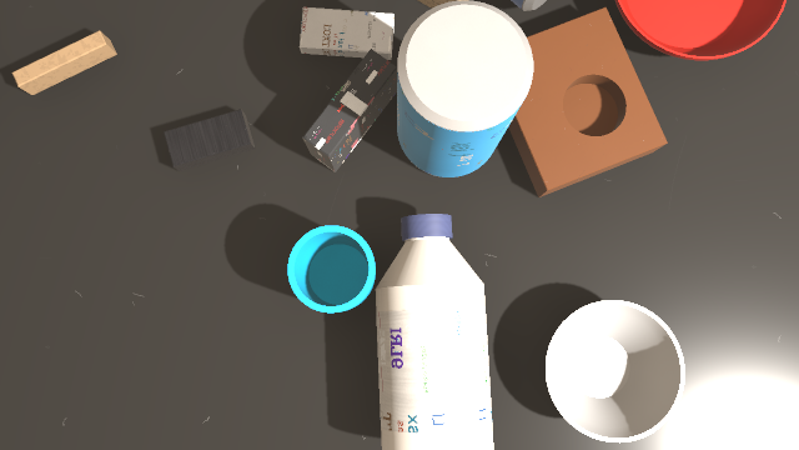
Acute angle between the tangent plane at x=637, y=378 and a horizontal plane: 58 degrees
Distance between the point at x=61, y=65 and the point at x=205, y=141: 103 mm
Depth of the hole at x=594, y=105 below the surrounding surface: 17 mm
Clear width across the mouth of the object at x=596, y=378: 75 mm
